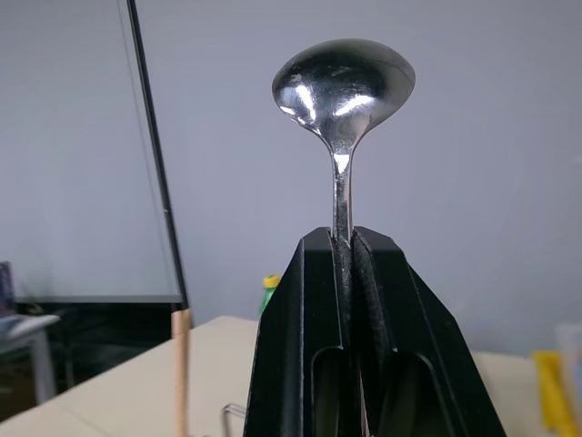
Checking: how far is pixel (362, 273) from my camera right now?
Around 7.7 centimetres.
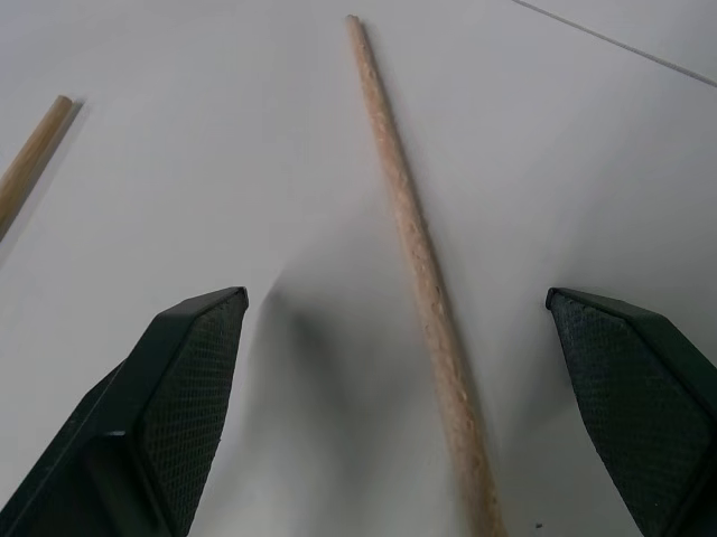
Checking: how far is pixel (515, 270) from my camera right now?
Around 10.3 centimetres.
